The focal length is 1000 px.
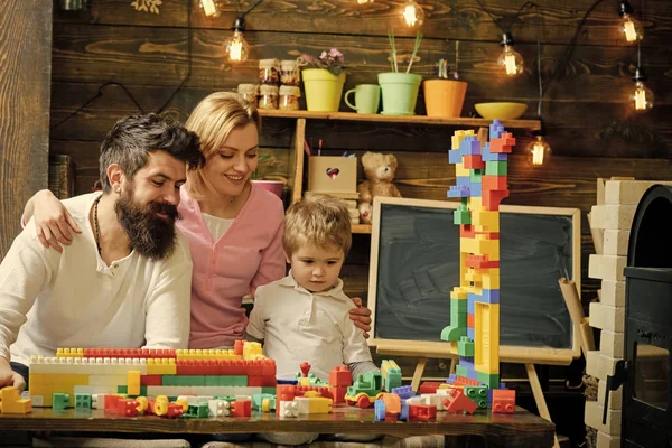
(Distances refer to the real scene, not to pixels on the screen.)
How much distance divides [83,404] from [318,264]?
94 centimetres

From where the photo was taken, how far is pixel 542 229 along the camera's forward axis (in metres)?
4.04

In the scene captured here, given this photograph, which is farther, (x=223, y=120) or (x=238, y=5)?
(x=238, y=5)

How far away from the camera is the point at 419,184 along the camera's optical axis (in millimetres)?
4297

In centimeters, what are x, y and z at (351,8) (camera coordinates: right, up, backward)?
(6, 91, -420)

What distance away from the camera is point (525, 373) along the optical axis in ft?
14.3

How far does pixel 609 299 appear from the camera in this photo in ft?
11.3

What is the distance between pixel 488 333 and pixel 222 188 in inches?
41.1

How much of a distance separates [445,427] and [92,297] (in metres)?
0.98

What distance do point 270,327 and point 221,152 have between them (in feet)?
1.64

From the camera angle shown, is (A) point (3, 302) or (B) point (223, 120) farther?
(B) point (223, 120)

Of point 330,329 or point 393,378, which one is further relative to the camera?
point 330,329

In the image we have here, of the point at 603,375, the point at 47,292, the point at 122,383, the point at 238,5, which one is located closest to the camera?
the point at 122,383

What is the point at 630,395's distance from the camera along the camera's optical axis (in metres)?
3.00

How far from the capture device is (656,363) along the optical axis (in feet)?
9.56

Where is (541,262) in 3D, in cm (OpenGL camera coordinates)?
(83, -16, -401)

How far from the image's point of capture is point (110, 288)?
2.42m

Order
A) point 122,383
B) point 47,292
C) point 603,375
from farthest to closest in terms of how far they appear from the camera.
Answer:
point 603,375 > point 47,292 > point 122,383

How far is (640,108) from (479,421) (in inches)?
105

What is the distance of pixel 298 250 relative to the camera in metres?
2.67

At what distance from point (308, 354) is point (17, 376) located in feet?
2.81

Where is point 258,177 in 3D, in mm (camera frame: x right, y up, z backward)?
(-327, 195, -4191)

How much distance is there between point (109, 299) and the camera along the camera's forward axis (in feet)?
7.93
